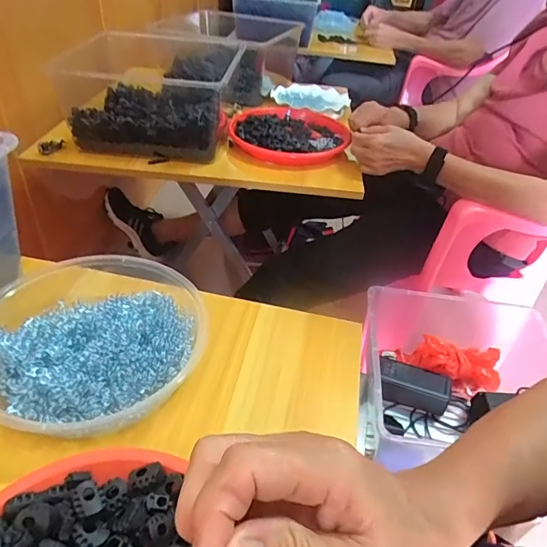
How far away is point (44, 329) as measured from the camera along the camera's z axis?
1.158 ft

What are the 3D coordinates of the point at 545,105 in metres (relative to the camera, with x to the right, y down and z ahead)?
(0.464, -0.287, 0.751)

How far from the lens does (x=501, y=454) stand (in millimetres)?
270

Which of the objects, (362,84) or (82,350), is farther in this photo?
(362,84)

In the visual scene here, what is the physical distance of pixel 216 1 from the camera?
2.035 m

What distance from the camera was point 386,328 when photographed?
819 mm

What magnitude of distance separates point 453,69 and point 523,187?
40.59 inches

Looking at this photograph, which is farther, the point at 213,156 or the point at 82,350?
the point at 213,156

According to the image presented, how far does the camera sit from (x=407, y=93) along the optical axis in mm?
1585

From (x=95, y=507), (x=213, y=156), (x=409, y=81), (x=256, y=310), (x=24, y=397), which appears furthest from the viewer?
(x=409, y=81)

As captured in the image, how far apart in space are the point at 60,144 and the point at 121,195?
0.433m

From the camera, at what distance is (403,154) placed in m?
0.738

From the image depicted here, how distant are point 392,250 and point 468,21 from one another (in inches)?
38.88

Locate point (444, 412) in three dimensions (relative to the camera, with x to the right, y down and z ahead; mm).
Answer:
(291, 237, 749)

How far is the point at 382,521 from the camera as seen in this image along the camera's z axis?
0.180 metres

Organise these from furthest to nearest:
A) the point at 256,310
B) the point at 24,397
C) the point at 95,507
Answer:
the point at 256,310 > the point at 24,397 > the point at 95,507

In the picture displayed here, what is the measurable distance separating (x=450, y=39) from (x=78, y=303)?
155.2 cm

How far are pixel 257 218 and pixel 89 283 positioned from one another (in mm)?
797

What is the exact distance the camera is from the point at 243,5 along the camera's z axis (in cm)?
152.0

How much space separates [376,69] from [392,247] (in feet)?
2.803

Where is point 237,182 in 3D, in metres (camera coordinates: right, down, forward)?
(-0.061, -0.154, 0.748)

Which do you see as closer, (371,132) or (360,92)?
(371,132)

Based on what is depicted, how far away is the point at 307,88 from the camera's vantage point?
1058 millimetres
